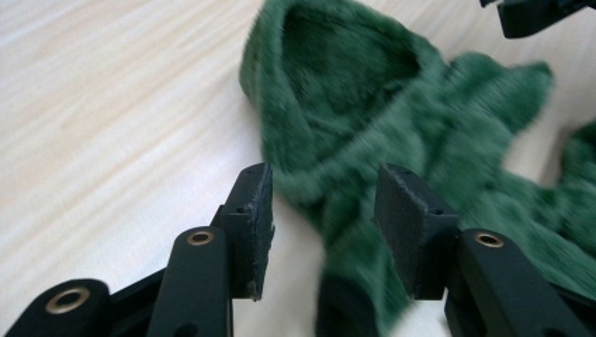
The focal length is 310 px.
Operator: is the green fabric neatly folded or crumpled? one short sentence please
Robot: it's crumpled and bunched up on the surface.
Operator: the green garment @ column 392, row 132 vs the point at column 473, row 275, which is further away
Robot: the green garment @ column 392, row 132
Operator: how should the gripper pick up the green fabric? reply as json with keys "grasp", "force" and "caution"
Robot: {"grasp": "pinch a raised fold between the two fingers", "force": "gentle but firm enough that the cloth doesn't slip", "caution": "lift slowly, since the loose fabric may drag or snag"}
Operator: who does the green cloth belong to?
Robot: i can't tell from the photo who owns the green cloth.
